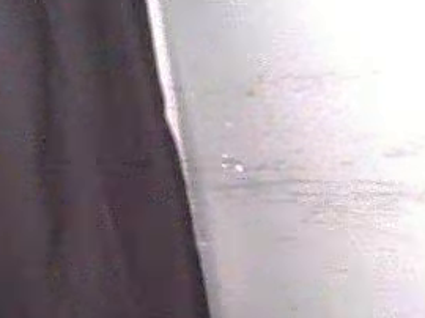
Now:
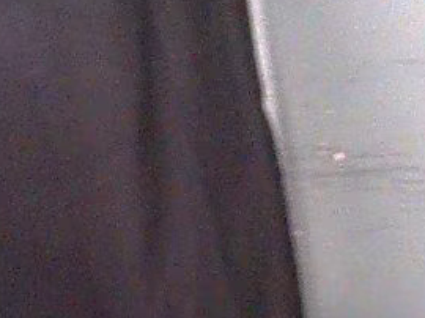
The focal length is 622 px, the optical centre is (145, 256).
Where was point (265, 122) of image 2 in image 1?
[168, 133]
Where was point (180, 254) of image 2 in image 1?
[83, 267]
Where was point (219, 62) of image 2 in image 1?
[119, 72]
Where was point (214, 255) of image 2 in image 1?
[119, 268]
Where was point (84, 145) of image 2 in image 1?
out of view
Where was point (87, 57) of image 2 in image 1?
out of view
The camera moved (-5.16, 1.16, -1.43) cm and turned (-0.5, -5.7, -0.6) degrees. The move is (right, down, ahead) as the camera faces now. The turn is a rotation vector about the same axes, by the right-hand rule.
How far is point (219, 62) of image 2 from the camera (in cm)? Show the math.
Match in image 1: (119, 72)
Lens distortion: small
With the camera's turn undone = (119, 72) rotated by (0.5, 5.7, 0.6) degrees = (183, 66)
Shift in x = 183 - 219 = -36 px
Pixels from centre = 183 - 145 = 38 px
Depth = (focal length * move right - pixels from centre * move ahead) / shift = (622 * (-5.16) - 38 * (-1.43)) / (-36) = (-3209.52 - (-54.34)) / (-36) = -3155.18 / (-36) = 87.6 cm
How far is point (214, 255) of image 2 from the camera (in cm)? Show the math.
Match in image 1: (119, 268)
Lens distortion: small
With the camera's turn undone = (119, 268) rotated by (0.5, 5.7, 0.6) degrees = (181, 263)
Shift in x = 181 - 214 = -33 px
Pixels from centre = 181 - 145 = 36 px
Depth = (focal length * move right - pixels from centre * move ahead) / shift = (622 * (-5.16) - 36 * (-1.43)) / (-33) = (-3209.52 - (-51.48)) / (-33) = -3158.04 / (-33) = 95.7 cm
